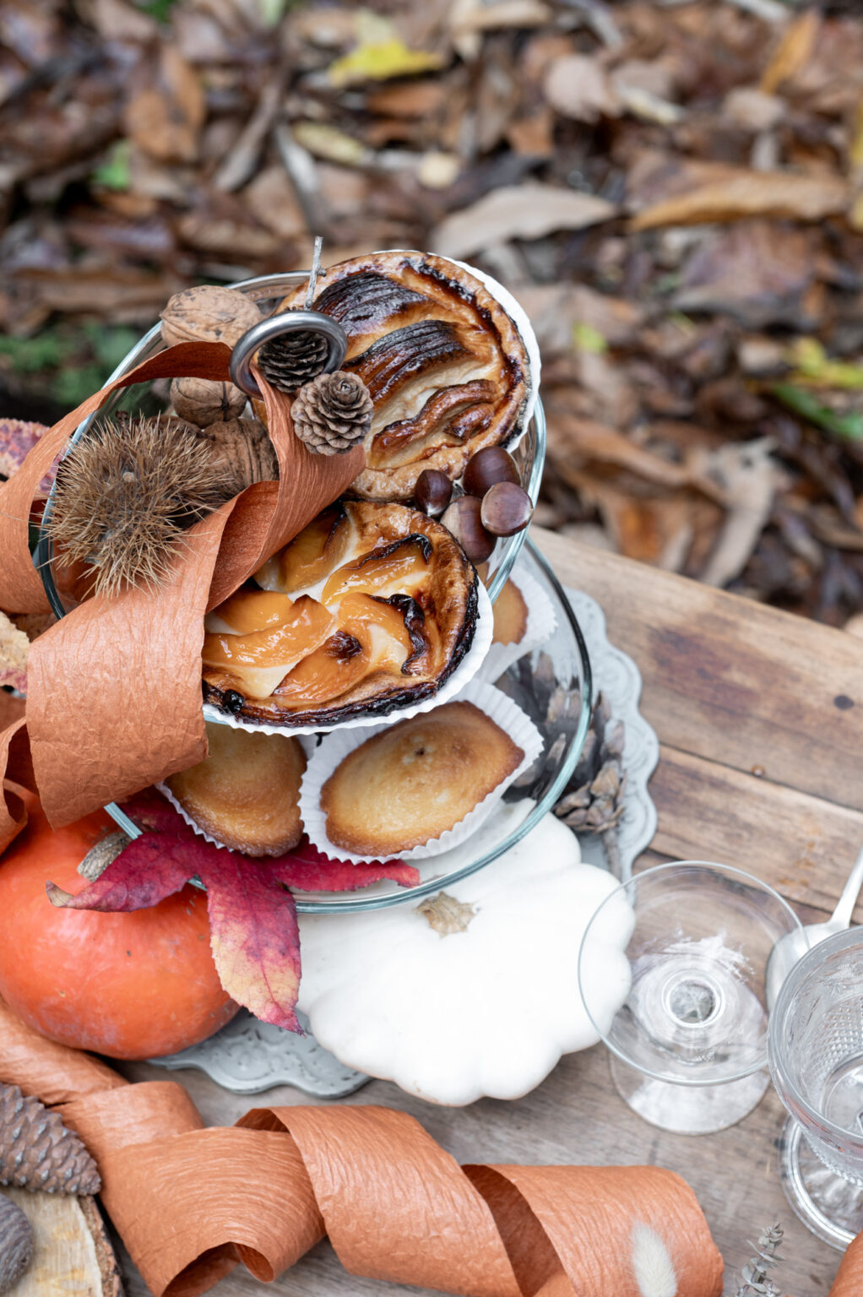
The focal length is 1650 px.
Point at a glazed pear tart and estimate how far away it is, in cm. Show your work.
Pixel: (343, 620)
Opposite edges: (205, 692), (464, 558)
Size in the image = sqrt((464 - 205)**2 + (692 - 558)**2) = 292 px
Physical size ~ 11.5 cm
Depth = focal length * physical size / size in the image = 1650 * 11.5 / 292 = 65.0 cm
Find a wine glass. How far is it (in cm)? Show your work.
Pixel: (688, 992)
Opposite edges: (681, 1132), (696, 860)
Size in the image = sqrt((696 - 681)**2 + (1132 - 860)**2) = 272 px
Physical size ~ 12.3 cm
Depth = focal length * physical size / size in the image = 1650 * 12.3 / 272 = 74.6 cm
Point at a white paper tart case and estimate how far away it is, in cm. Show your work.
Pixel: (396, 713)
Opposite edges: (204, 719), (490, 646)
Size in the image = sqrt((490 - 204)**2 + (719 - 646)**2) = 295 px
Physical size ~ 11.5 cm
Depth = focal length * physical size / size in the image = 1650 * 11.5 / 295 = 64.3 cm
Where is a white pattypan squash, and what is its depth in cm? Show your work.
Pixel: (469, 972)
Opposite edges: (316, 1037), (624, 904)
Size in the image = sqrt((624 - 316)**2 + (1037 - 904)**2) = 335 px
Physical size ~ 14.7 cm
Depth = focal length * physical size / size in the image = 1650 * 14.7 / 335 = 72.4 cm
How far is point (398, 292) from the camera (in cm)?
69.1
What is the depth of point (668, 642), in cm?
83.0
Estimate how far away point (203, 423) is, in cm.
68.0
